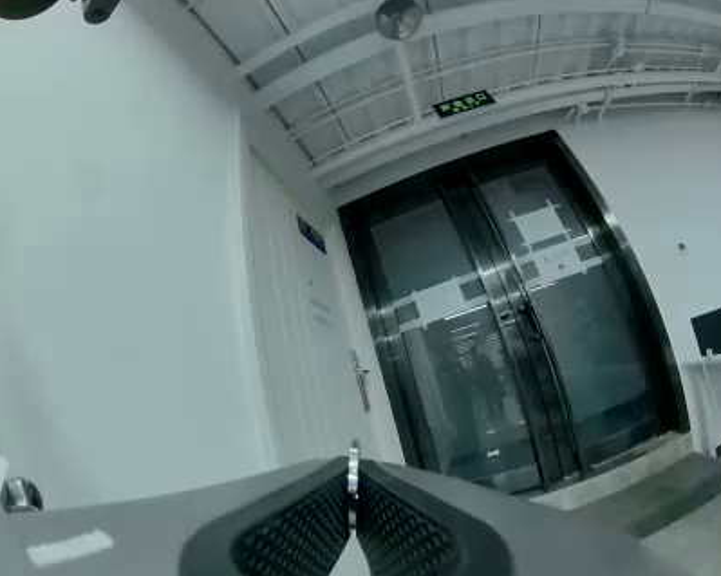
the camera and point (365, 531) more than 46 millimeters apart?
yep

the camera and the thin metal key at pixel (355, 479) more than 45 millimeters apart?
yep

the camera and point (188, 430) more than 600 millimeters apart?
nope

